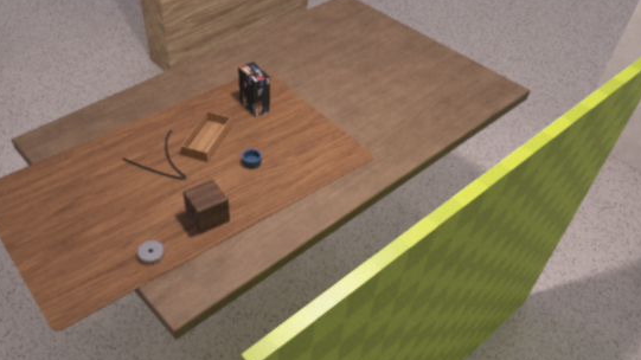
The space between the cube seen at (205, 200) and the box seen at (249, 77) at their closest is 25.3 cm.
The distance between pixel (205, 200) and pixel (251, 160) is 18.3 cm.
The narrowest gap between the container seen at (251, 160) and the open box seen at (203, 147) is 6.1 cm.
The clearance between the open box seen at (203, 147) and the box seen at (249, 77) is 5.6 cm.
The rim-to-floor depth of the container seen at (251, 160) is 1.5 cm.
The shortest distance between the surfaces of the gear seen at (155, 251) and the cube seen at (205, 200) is 6.8 cm.
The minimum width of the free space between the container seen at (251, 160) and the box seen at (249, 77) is 12.2 cm.
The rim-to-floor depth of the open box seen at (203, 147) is 2.3 cm.
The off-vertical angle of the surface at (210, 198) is 89°.
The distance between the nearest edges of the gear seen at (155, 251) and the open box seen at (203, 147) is 21.8 cm.
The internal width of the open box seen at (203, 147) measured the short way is 5.1 cm.
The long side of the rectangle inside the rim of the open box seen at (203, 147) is 11.3 cm.
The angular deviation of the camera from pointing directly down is 46°.
